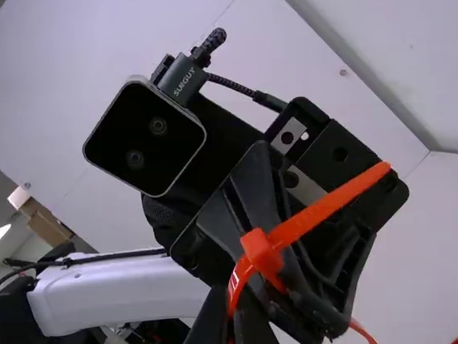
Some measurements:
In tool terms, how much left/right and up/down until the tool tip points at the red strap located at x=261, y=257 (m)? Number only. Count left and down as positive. -0.007, -0.023
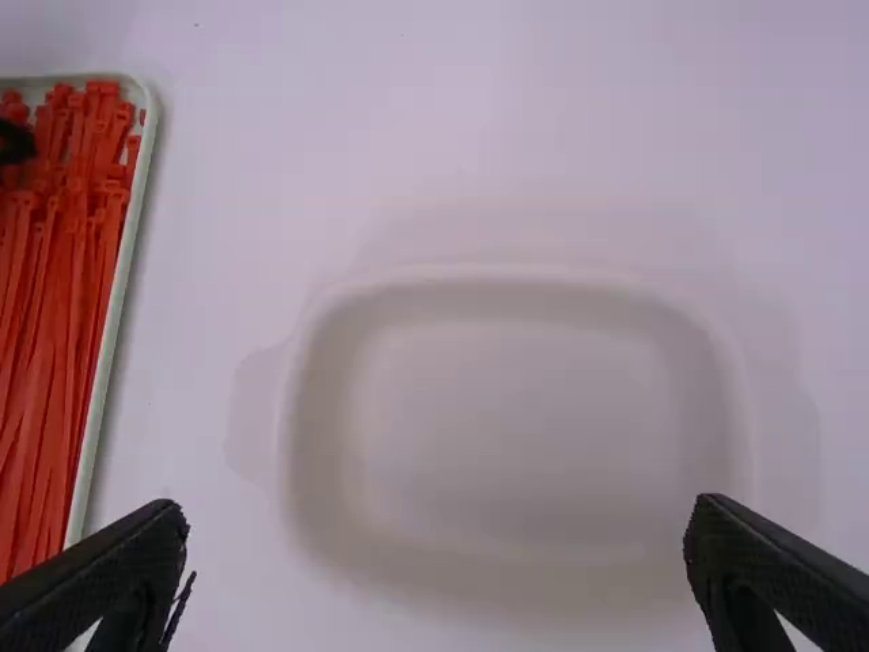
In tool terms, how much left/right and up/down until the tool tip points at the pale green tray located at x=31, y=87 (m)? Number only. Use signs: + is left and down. 0.267, -0.066
